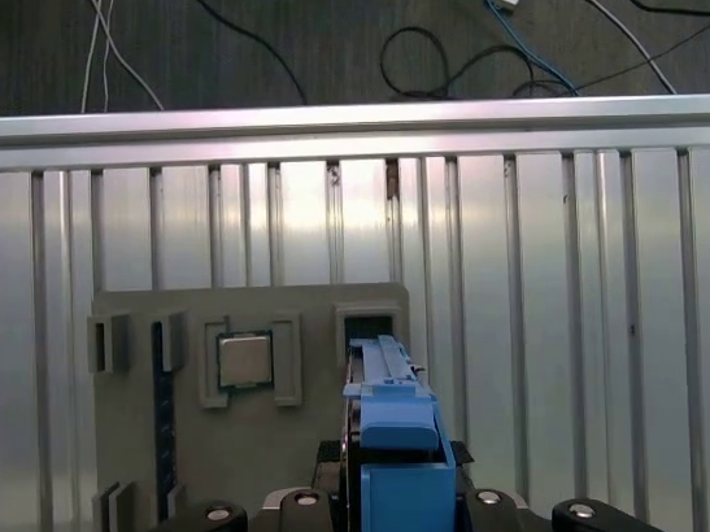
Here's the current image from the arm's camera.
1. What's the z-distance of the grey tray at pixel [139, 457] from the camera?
0.334 m
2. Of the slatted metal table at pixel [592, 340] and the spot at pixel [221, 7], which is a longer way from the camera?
The spot at pixel [221, 7]
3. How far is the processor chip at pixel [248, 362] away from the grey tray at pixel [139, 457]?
0.097 m
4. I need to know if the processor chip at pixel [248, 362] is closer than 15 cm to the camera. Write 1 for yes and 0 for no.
0
